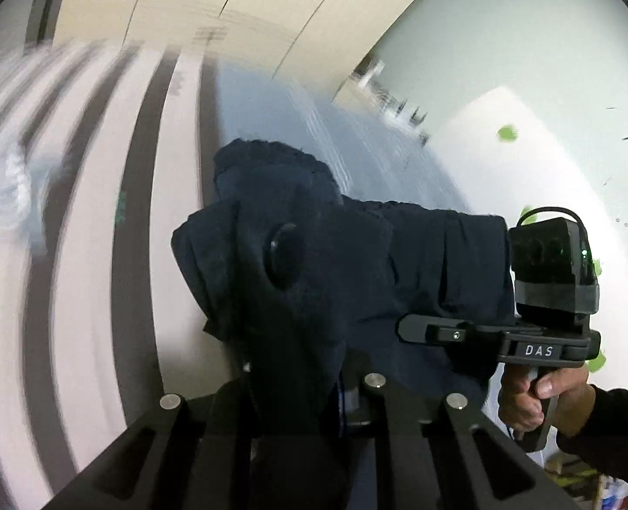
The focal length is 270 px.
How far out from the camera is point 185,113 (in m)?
0.365

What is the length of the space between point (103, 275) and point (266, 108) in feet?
1.515

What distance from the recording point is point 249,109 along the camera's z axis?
0.464 m

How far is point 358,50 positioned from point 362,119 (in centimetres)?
64.7

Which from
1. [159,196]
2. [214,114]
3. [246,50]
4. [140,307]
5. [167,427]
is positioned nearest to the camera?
[167,427]

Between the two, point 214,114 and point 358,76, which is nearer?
point 214,114

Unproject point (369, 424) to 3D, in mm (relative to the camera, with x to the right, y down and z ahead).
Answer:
(17, 51, 67)

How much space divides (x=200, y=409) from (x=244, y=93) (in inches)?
23.55

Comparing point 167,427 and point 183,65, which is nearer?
point 167,427

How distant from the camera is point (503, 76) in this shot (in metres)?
0.773

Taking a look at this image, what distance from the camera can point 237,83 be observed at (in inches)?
19.80

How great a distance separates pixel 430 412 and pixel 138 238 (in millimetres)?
285

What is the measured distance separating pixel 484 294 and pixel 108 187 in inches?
15.26

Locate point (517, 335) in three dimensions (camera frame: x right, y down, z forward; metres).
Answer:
(0.122, 0.048, 0.120)

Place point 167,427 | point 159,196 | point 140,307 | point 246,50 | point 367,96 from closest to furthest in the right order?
point 167,427, point 140,307, point 159,196, point 246,50, point 367,96

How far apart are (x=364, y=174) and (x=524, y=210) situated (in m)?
0.718

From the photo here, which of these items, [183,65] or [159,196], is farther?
[183,65]

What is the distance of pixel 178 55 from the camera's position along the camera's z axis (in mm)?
454

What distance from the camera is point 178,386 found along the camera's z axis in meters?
0.190

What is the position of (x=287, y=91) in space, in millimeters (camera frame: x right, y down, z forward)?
(-71, -434, 608)

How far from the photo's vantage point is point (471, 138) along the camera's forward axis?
3.031ft

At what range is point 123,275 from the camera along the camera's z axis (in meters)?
0.208

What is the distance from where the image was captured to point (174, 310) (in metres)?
0.223
